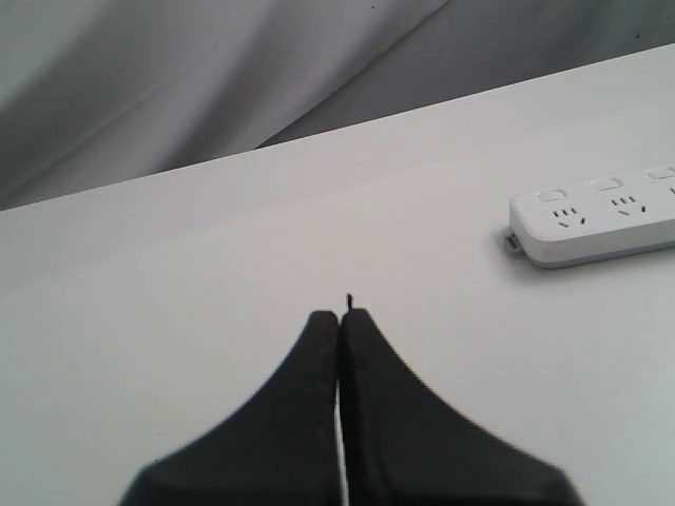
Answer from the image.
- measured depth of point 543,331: 335 millimeters
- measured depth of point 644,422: 273 millimeters
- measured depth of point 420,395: 83 millimeters
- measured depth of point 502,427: 288 millimeters
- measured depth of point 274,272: 454 millimeters
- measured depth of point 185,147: 1012 millimeters
